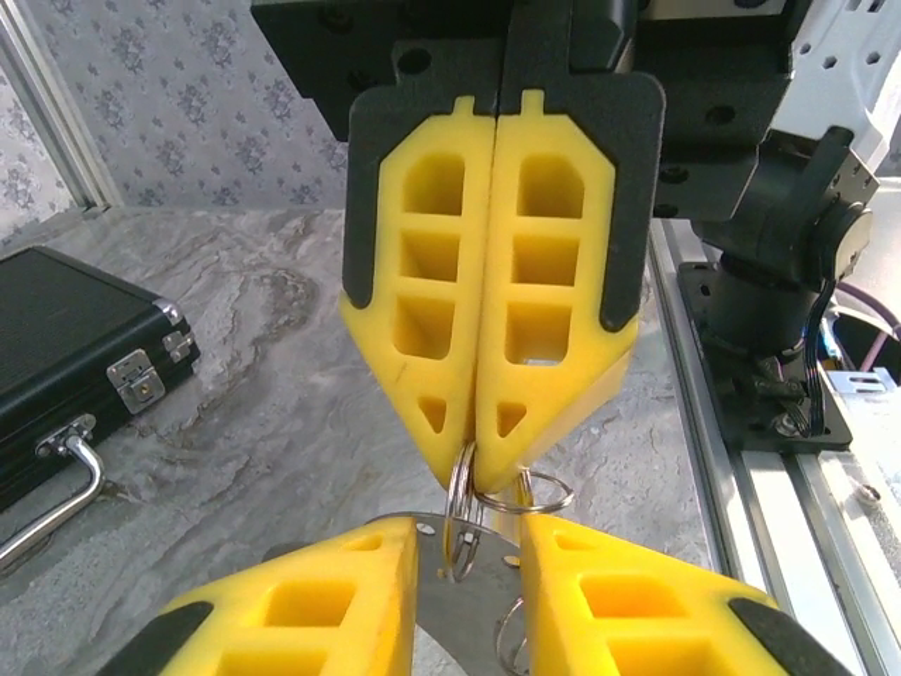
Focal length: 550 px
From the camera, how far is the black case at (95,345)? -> 34.7 centimeters
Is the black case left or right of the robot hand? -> left
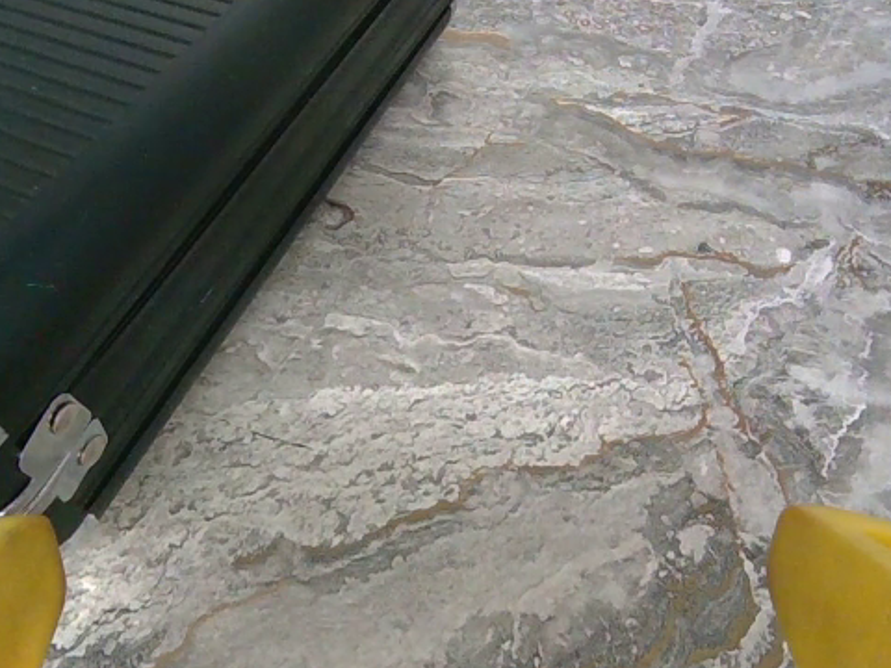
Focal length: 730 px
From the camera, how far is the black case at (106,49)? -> 14.1 centimeters
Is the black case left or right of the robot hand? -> left
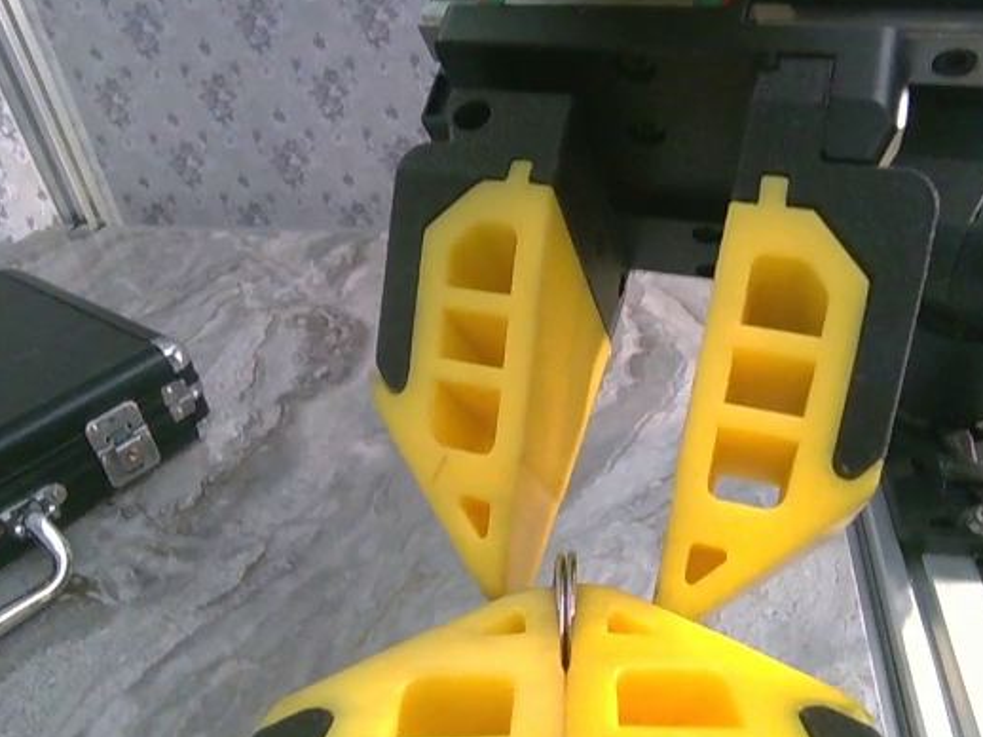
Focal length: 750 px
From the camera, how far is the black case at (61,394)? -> 35.9 centimeters
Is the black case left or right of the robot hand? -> left
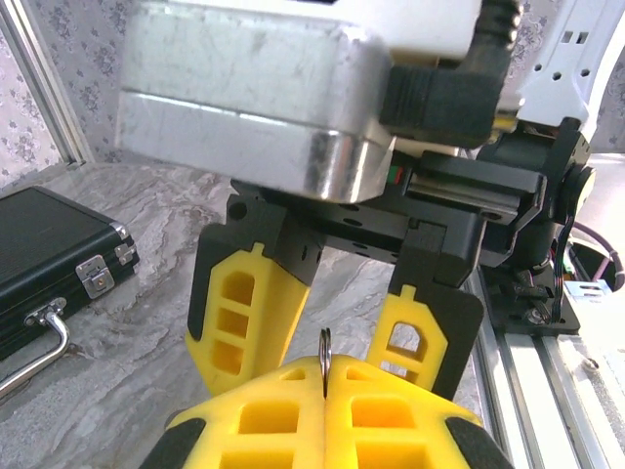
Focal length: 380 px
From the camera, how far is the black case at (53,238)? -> 37.8 centimeters
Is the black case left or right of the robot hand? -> left
